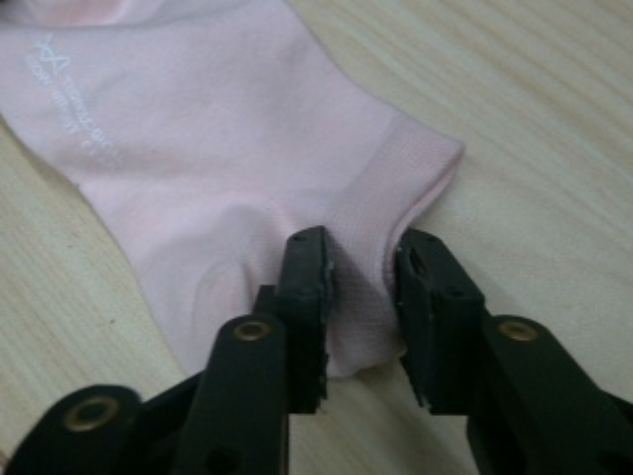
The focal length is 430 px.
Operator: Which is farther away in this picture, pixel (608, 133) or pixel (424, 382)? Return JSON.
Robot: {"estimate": "pixel (608, 133)"}
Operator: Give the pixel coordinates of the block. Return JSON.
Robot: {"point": null}
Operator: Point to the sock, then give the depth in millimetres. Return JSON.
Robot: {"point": [202, 149], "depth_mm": 99}
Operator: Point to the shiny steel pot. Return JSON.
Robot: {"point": null}
